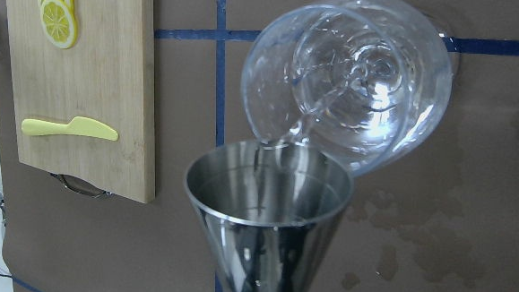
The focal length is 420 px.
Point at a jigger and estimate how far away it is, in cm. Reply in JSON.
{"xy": [269, 201], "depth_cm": 19.6}
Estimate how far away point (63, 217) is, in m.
0.571
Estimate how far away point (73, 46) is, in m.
0.484
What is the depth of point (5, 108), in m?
0.601
